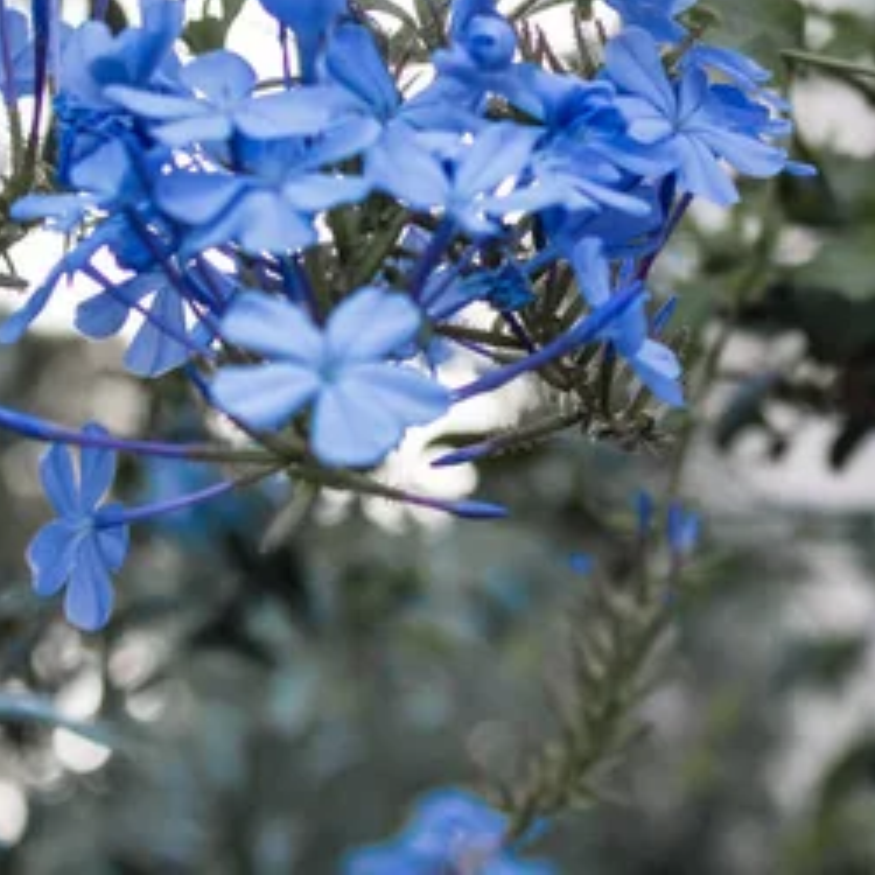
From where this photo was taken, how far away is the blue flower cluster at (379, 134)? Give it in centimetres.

It's roughly 37.3 cm from the lens.

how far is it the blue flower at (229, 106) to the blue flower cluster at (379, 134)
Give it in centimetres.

Around 1.8 cm.

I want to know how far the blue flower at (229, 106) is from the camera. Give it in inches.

Estimated at 14.8 in.

